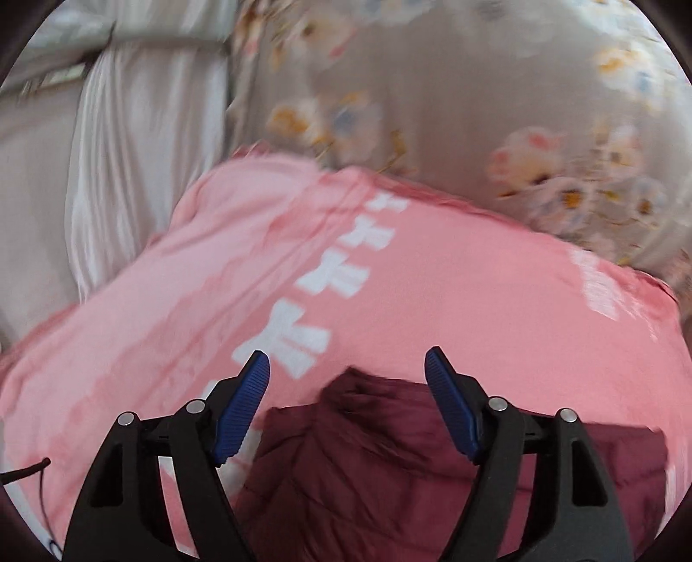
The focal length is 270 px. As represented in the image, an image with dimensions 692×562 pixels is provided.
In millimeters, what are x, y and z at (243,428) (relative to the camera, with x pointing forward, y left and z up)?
(79, 36, -52)

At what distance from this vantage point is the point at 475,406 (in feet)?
0.236

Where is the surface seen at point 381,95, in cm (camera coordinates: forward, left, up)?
(48.7, -7.9, 41.3)

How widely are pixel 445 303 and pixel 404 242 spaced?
0.173m

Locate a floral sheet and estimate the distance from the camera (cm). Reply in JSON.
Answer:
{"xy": [454, 87], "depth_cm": 40.9}

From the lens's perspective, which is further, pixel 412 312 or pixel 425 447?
pixel 412 312

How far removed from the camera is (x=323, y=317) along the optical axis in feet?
1.160

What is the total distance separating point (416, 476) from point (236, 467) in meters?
0.161

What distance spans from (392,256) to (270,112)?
490 mm

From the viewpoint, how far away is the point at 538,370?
289mm

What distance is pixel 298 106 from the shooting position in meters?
0.554

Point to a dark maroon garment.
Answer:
[376, 466]

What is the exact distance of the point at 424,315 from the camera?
37.3cm

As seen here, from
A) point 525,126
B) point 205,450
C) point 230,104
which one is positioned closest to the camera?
point 205,450

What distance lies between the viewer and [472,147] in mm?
491

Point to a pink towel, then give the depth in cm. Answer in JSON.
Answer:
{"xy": [432, 276], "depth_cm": 44.5}

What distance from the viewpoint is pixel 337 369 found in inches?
11.43

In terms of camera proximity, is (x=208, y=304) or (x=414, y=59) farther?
(x=414, y=59)

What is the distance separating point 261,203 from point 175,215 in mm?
209

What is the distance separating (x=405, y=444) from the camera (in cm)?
18.0
